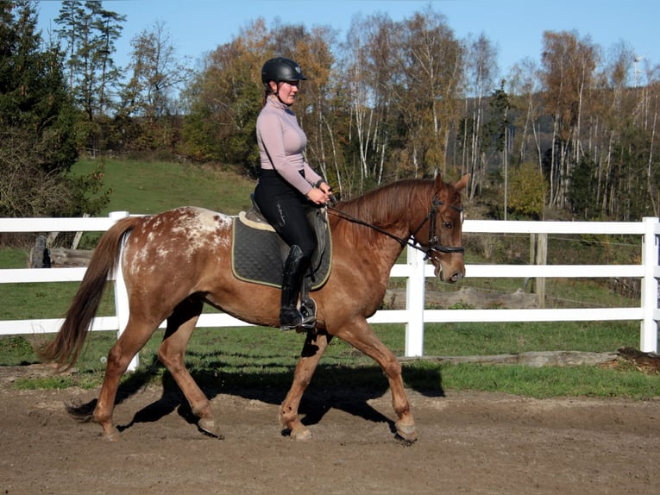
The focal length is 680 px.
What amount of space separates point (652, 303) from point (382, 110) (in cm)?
4213

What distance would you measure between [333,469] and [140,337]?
2.10 m

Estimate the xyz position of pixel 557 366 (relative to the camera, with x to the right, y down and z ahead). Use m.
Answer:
(3.02, 1.57, 9.07)

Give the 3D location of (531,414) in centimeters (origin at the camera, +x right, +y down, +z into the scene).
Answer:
(213, 177, 725)

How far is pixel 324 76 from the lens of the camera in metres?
47.1

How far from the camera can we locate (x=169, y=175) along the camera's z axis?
52101 millimetres

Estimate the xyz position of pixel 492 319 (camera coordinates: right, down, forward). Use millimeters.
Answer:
(2179, 968, 9186)

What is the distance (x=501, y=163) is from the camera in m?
56.8

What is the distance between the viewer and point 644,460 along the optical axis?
220 inches

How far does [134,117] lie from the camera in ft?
202

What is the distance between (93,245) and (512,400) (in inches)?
827

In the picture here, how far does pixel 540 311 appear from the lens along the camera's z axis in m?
9.46

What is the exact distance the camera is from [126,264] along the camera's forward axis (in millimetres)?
6071

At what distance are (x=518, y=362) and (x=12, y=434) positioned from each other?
6.10 metres

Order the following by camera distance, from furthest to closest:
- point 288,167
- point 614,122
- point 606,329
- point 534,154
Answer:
point 534,154, point 614,122, point 606,329, point 288,167

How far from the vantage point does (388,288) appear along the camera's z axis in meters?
15.3

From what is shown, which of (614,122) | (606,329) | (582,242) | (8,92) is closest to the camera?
(606,329)

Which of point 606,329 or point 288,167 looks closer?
point 288,167

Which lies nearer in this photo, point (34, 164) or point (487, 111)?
point (34, 164)

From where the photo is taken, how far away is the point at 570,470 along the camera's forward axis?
17.2 ft

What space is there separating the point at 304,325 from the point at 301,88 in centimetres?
4263

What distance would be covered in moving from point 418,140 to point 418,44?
677 cm

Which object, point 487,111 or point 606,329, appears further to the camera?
point 487,111
